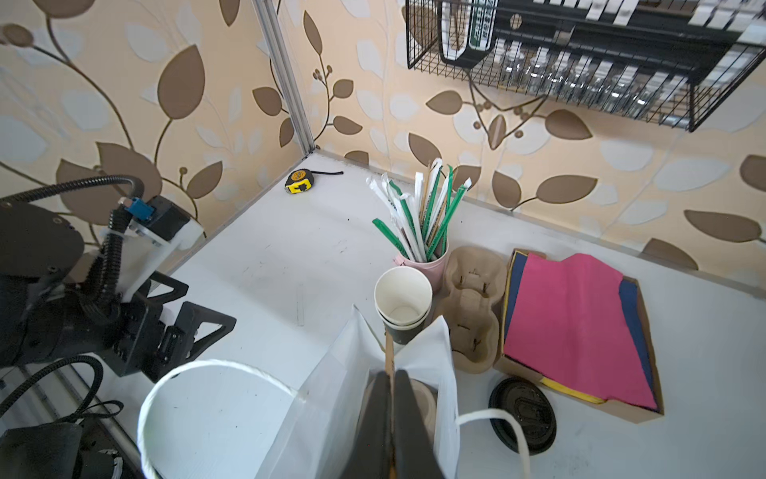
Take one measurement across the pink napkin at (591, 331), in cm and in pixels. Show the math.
Real size ≈ 20.5 cm
Edge pixels: (576, 390), (608, 266)
Apparent size = √((608 - 576)² + (390 - 266)²) = 128 px
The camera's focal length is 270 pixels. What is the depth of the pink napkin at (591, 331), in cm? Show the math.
Depth = focal length · real size / apparent size = 270 · 20.5 / 128 = 43.2 cm
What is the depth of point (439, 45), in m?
0.405
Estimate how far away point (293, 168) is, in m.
0.890
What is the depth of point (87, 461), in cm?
37.4
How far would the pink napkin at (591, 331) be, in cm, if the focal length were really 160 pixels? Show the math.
Depth = focal length · real size / apparent size = 160 · 20.5 / 128 = 25.6 cm
